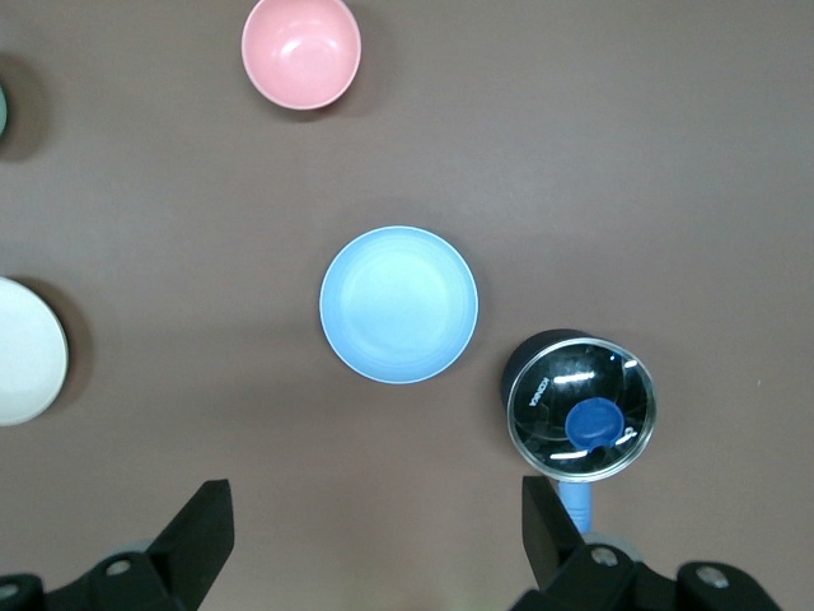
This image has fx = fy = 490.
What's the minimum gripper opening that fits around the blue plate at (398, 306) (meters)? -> approx. 0.201 meters
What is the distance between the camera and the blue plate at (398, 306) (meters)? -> approx. 0.642 meters
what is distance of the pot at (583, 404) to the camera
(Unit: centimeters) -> approx. 55.2 centimeters
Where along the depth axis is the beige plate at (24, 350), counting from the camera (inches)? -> approx. 25.0 inches
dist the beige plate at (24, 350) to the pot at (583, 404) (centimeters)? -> approx. 70.3 centimeters
